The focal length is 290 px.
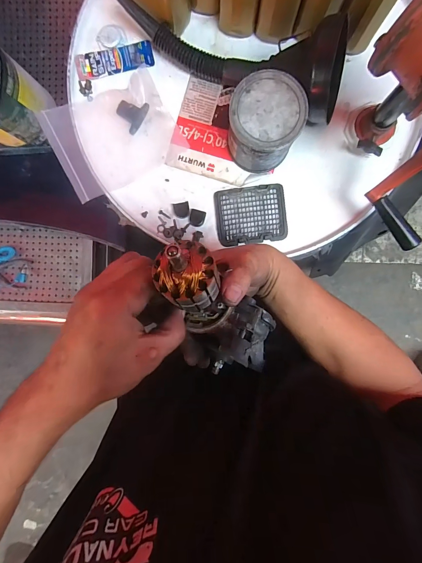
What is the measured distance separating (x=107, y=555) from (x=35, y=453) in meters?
0.081

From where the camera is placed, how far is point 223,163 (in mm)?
493

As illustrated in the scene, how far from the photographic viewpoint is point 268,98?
399 millimetres

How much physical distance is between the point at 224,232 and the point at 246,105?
183mm

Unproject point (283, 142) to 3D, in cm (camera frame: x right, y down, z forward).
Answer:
(9.8, -18.8, 39.7)

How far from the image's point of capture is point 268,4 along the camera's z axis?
1.402 feet

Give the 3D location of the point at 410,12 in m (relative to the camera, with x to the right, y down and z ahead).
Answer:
(0.168, -0.226, 0.247)

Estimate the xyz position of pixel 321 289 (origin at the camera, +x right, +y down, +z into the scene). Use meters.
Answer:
(0.126, 0.010, 0.337)

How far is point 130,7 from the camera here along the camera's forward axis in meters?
0.456

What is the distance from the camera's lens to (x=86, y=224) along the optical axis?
2.336 ft

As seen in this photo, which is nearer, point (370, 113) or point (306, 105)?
point (306, 105)

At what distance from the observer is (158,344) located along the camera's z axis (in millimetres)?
222

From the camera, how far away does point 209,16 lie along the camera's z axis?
0.491m

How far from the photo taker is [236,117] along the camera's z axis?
15.79 inches

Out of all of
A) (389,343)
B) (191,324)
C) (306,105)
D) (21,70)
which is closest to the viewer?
(191,324)

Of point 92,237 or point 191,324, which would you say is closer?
point 191,324

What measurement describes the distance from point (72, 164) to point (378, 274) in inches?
52.04

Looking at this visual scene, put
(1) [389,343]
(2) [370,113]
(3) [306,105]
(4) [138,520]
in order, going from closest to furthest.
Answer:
1. (4) [138,520]
2. (1) [389,343]
3. (3) [306,105]
4. (2) [370,113]

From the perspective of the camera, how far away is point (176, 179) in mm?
497

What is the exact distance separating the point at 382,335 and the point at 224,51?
0.508 meters

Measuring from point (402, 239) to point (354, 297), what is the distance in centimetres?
100.7

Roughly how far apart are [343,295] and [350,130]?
96.7 cm

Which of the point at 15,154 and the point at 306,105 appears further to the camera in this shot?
the point at 15,154
